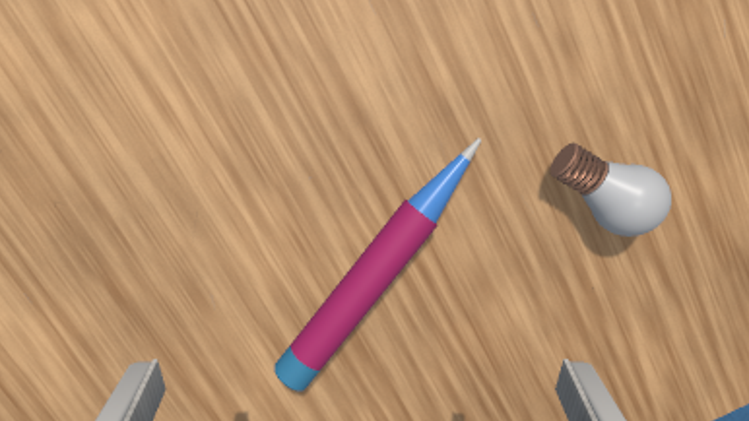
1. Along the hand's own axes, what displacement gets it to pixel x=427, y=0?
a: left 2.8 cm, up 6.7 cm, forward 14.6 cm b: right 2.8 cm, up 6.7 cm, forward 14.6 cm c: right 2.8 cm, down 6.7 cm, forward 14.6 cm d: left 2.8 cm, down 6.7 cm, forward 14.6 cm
b
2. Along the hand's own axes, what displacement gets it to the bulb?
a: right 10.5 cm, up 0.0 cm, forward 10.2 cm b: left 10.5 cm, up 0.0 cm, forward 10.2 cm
a
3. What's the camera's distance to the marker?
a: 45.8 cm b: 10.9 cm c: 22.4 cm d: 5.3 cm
c
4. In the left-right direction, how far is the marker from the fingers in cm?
right 0.4 cm
